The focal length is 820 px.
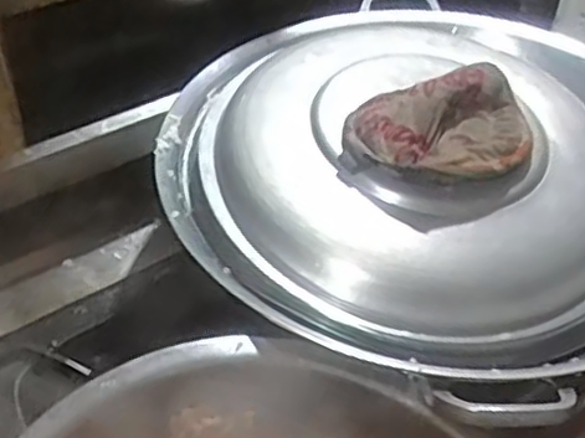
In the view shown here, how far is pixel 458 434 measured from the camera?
2.159 feet

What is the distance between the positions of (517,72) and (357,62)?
0.172 m

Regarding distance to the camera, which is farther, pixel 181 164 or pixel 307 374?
pixel 181 164

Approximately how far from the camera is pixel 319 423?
2.204 feet

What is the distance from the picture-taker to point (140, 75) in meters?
1.198

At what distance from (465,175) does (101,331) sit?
415mm

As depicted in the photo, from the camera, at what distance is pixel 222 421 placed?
675 mm

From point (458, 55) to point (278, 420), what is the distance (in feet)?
1.486

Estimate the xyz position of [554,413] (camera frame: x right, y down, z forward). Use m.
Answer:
(0.193, 0.144, 0.601)

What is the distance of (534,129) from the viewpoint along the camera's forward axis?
0.790 metres

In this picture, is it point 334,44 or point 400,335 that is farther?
point 334,44

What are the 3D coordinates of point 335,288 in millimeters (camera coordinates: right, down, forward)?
(37, 60, 703)

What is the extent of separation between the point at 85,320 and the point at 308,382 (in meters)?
0.308

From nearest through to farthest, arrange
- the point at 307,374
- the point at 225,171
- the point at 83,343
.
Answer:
the point at 307,374
the point at 225,171
the point at 83,343

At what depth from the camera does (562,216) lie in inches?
29.00

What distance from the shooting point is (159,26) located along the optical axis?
111.0 centimetres

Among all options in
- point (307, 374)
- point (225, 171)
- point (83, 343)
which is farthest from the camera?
point (83, 343)

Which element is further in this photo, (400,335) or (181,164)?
(181,164)

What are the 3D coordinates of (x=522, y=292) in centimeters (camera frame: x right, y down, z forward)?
(19.8, 6.3, 70.5)

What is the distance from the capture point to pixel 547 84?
0.871 meters

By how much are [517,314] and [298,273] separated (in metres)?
0.191

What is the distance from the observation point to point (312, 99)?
82.4 centimetres
